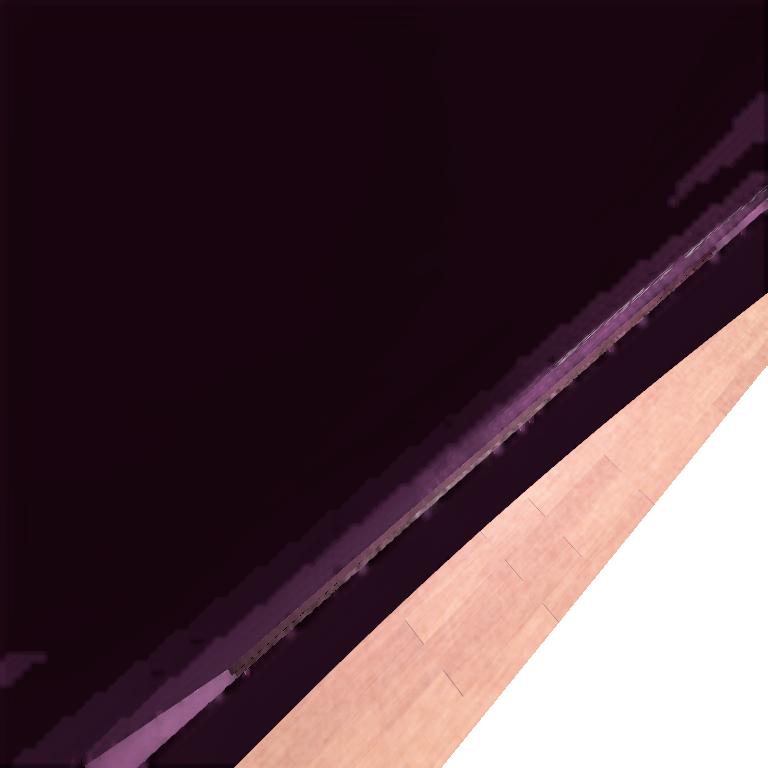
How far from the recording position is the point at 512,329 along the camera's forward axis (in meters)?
0.287

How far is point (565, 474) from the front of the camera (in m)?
2.519

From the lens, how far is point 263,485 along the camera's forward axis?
0.177 metres

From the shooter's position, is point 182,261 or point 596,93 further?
point 596,93

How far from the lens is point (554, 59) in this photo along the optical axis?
88mm

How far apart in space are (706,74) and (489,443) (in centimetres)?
237.2

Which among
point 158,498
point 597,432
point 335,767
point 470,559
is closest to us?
point 158,498

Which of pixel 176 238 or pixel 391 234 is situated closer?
pixel 176 238

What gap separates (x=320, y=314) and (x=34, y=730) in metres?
0.292

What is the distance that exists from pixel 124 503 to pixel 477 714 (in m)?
2.345

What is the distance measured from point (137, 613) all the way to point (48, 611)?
0.254 ft

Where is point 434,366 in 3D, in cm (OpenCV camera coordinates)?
(2.5, -0.9, 21.9)

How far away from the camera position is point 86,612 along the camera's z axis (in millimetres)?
150

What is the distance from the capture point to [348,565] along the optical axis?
205.3 centimetres

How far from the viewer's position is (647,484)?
8.431 feet

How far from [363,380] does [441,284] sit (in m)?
0.044

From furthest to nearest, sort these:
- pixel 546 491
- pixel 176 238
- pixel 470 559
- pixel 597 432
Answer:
pixel 597 432 → pixel 546 491 → pixel 470 559 → pixel 176 238

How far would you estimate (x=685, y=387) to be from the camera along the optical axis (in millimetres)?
2939

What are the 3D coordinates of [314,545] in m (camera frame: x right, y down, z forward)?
(-0.073, 0.170, 0.471)

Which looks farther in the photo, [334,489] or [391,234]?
[334,489]

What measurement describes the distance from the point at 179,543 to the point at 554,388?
2.743 metres

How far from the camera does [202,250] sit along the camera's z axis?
0.065 metres

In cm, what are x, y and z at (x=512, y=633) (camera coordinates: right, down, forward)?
(60.2, 116.9, 210.2)
